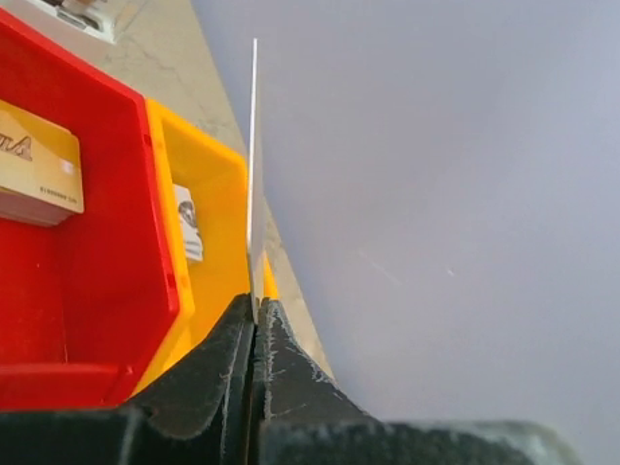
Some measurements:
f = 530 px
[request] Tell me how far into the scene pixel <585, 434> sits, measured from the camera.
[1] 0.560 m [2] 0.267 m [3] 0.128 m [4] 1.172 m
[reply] 1
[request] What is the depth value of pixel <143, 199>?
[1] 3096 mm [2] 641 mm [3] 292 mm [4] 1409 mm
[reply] 3
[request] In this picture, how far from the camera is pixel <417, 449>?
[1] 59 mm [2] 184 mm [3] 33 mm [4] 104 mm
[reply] 3
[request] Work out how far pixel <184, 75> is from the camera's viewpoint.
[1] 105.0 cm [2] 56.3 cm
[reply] 2
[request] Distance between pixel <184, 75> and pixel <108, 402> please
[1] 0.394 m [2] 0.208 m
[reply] 1
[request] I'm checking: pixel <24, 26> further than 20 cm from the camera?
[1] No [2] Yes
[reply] 2
